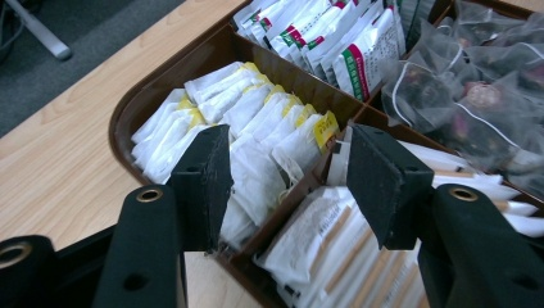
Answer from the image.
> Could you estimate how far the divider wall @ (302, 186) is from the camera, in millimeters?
162 millimeters
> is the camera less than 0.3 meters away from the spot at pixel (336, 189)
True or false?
true
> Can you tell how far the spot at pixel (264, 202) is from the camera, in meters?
0.170 meters
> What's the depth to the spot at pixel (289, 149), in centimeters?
18.4 centimeters
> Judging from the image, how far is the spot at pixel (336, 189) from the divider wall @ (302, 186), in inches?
0.8 inches
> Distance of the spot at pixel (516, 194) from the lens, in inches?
5.6 inches
